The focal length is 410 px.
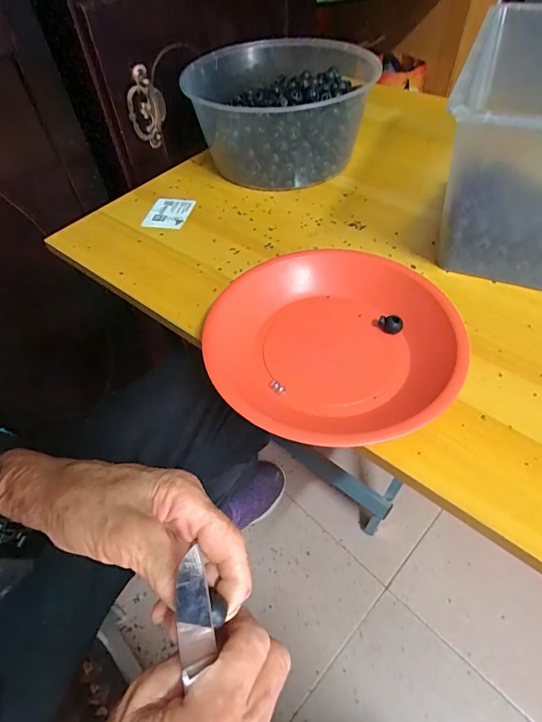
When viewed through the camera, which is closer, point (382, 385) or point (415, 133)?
point (382, 385)

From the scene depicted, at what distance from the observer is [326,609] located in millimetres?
651

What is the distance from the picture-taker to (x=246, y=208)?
1.599ft

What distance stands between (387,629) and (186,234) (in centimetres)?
64.5

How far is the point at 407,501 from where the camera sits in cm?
75.7

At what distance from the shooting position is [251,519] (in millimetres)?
707

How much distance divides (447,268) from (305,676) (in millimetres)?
604

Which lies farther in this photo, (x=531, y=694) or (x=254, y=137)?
(x=531, y=694)

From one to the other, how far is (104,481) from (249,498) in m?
0.505

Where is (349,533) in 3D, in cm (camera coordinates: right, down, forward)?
(14.0, 30.5, 72.2)

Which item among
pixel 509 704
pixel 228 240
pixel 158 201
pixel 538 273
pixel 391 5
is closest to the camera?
pixel 538 273

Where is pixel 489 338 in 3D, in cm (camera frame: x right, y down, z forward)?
(18.1, -1.9, 33.8)

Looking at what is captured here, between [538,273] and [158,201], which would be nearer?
[538,273]

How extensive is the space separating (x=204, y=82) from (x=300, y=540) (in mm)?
760

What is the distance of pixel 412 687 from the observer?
1.927ft

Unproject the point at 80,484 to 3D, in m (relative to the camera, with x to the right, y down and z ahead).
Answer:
(-0.103, 0.067, 0.220)

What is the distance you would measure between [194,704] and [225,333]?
239 mm

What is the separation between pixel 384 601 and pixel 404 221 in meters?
0.577

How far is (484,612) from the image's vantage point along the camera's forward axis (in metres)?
0.637

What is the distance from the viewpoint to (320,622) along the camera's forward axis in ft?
2.103

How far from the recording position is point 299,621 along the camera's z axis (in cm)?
64.5

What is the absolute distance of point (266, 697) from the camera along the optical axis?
0.210 m

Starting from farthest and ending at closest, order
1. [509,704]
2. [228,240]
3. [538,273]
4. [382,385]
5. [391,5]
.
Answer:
[391,5], [509,704], [228,240], [538,273], [382,385]
